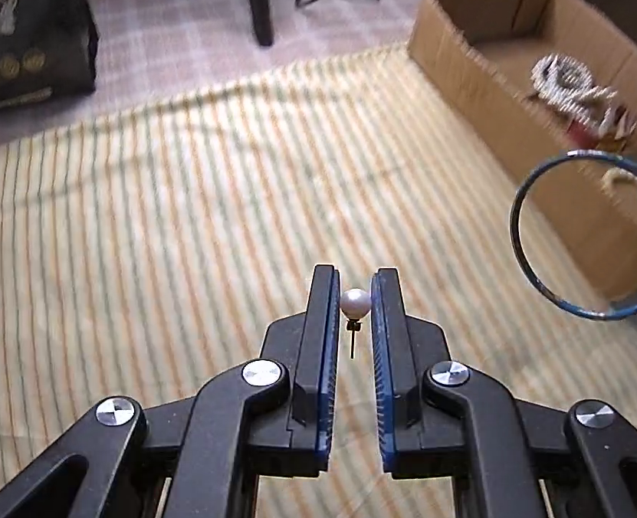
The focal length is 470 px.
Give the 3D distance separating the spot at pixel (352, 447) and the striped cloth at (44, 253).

approximately 0.194 m

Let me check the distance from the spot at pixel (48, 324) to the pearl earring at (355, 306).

approximately 0.186 m

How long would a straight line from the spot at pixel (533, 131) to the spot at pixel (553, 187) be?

approximately 0.037 m

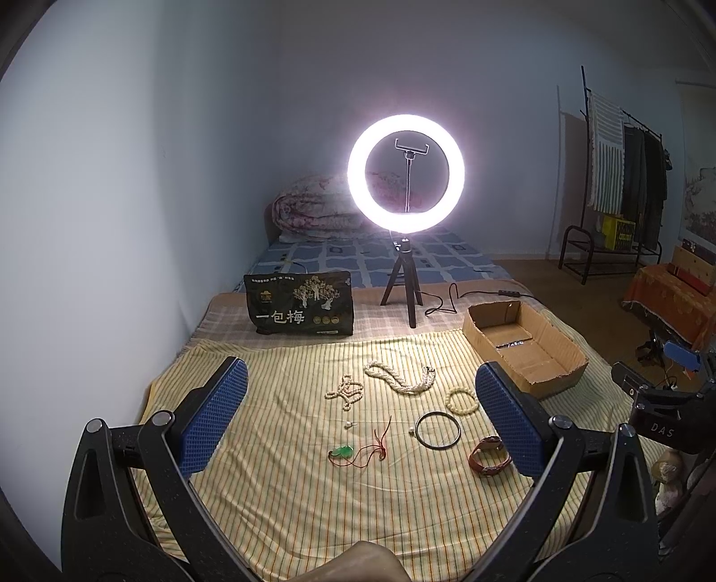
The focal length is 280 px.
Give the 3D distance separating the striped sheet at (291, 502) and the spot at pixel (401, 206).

approximately 0.584 m

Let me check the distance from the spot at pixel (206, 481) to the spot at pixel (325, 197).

approximately 1.245 m

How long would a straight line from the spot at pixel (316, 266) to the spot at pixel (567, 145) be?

approximately 2.306 m

